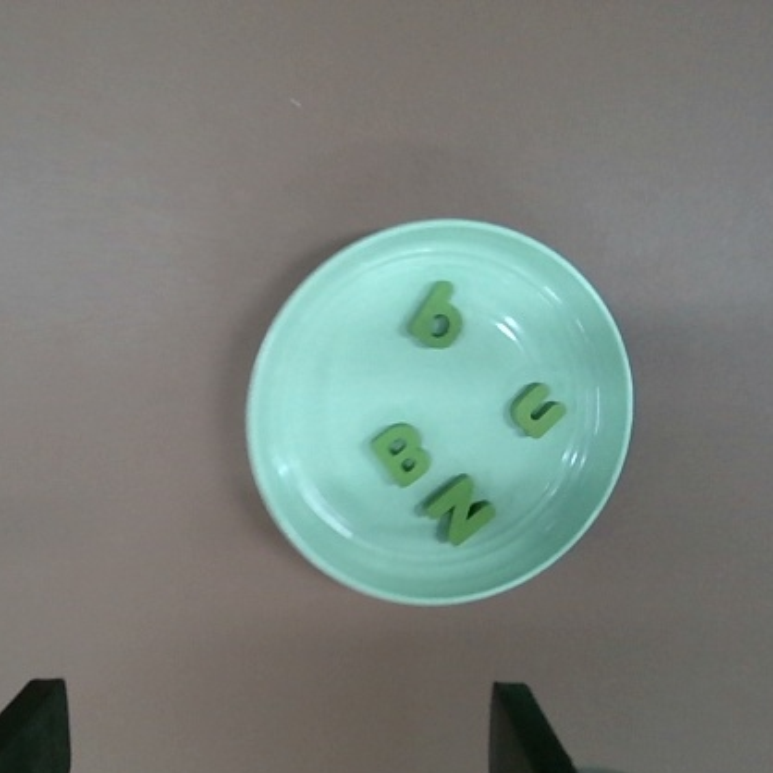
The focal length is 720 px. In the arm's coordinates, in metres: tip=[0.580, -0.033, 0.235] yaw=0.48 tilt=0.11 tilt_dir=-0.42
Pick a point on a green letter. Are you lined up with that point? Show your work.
Green letter: pixel (398, 452)
Spot straight below the gripper: (275, 501)
Offset right in the picture ≈ 0.067 m
Offset up in the picture ≈ 0.021 m
Picture right, in the arm's axes = (cos(yaw), sin(yaw)) = (cos(0.48), sin(0.48)) = (0.887, 0.462)
Picture up, in the arm's axes = (-sin(yaw), cos(yaw)) = (-0.462, 0.887)
Move = offset right × picture right + offset up × picture up = 0.067 × (0.887, 0.462) + 0.021 × (-0.462, 0.887) = (0.050, 0.050) m
Target = tip + move = (0.580, -0.033) + (0.050, 0.050) = (0.630, 0.017) m
Distance to move = √(0.050² + 0.050²) = 0.071 m
Lined up (within 0.02 m)? 0.071 ≥ 0.02, so no
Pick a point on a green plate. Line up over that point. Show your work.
Green plate: pixel (439, 392)
Spot straight below the gripper: (275, 501)
Offset right in the picture ≈ 0.090 m
Offset up in the picture ≈ 0.052 m
Picture right, in the arm's axes = (cos(yaw), sin(yaw)) = (cos(0.48), sin(0.48)) = (0.887, 0.462)
Picture up, in the arm's axes = (-sin(yaw), cos(yaw)) = (-0.462, 0.887)
Move = offset right × picture right + offset up × picture up = 0.090 × (0.887, 0.462) + 0.052 × (-0.462, 0.887) = (0.056, 0.088) m
Target = tip + move = (0.580, -0.033) + (0.056, 0.088) = (0.636, 0.055) m
Distance to move = √(0.056² + 0.088²) = 0.104 m
Lined up before moving (within 0.02 m)? 0.104 ≥ 0.02, so no
